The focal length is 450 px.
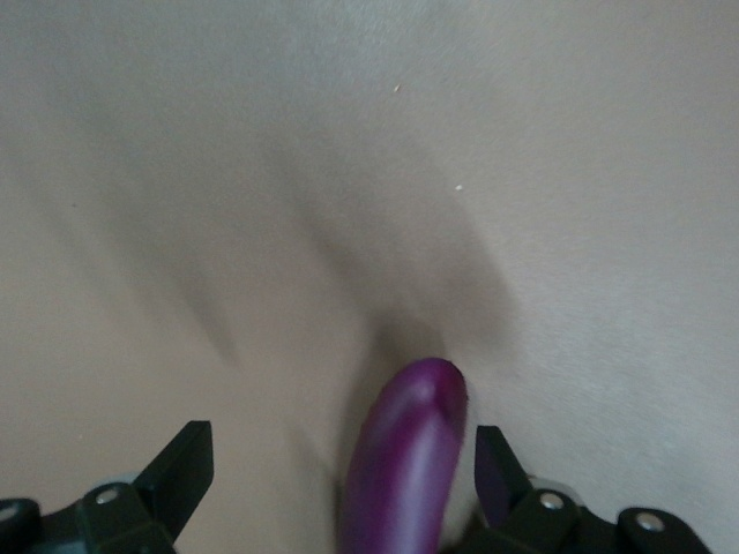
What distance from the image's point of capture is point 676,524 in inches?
3.72

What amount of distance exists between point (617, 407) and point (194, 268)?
17.8cm

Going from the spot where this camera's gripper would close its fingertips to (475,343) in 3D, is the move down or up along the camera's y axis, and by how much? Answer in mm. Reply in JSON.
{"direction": "up", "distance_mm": 38}

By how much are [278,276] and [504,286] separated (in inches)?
3.52

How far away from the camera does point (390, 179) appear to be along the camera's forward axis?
0.17 metres

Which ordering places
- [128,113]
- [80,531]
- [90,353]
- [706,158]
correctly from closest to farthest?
1. [80,531]
2. [706,158]
3. [128,113]
4. [90,353]

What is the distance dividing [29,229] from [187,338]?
89mm

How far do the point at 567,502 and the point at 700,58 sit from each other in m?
0.14

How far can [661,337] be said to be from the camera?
0.530 ft

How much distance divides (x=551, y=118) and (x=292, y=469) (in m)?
0.18

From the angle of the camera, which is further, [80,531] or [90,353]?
[90,353]

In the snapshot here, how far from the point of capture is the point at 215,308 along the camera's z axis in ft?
0.63

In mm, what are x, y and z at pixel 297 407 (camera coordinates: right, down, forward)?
(-33, 55, 193)

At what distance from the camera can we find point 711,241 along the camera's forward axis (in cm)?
15.3

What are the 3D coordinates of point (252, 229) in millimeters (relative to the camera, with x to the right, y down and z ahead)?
(-49, -22, 182)

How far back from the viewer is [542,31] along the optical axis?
0.15 meters

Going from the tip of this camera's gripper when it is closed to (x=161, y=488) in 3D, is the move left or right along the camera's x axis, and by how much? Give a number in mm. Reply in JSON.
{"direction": "left", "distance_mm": 45}

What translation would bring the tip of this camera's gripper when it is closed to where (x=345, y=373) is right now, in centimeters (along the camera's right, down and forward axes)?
(-0.1, -2.4, 2.2)

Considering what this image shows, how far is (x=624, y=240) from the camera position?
0.519 feet

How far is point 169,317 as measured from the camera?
0.20 m

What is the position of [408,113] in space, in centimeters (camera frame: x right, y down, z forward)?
(1.3, -6.2, 16.4)

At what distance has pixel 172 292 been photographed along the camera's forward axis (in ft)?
0.64

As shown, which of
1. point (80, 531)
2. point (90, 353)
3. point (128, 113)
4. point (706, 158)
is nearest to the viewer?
point (80, 531)

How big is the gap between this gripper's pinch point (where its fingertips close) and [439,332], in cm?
5.7

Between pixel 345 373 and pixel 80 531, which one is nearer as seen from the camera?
pixel 80 531

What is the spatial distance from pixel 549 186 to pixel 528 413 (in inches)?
3.45

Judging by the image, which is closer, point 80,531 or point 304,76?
point 80,531
